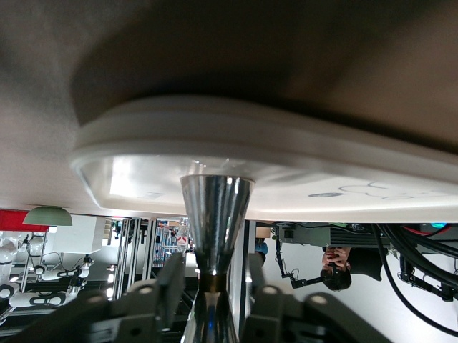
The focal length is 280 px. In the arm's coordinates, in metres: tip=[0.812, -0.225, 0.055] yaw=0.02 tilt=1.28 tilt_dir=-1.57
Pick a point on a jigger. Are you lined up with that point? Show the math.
Jigger: pixel (217, 199)
Spot straight below the gripper: (217, 197)
Offset right in the picture ≈ 0.003 m
Offset up in the picture ≈ 0.048 m
Picture right, in the arm's axes = (cos(yaw), sin(yaw)) = (cos(0.02), sin(0.02)) = (1.000, 0.020)
Picture up, in the arm's axes = (-sin(yaw), cos(yaw)) = (-0.020, 1.000)
Move = offset right × picture right + offset up × picture up = 0.003 × (1.000, 0.020) + 0.048 × (-0.020, 1.000) = (0.002, 0.048) m
New position = tip + move = (0.812, -0.225) + (0.002, 0.048) = (0.814, -0.177) m
Distance to move = √(0.002² + 0.048²) = 0.048 m
Lined up (within 0.02 m)? 0.048 ≥ 0.02, so no
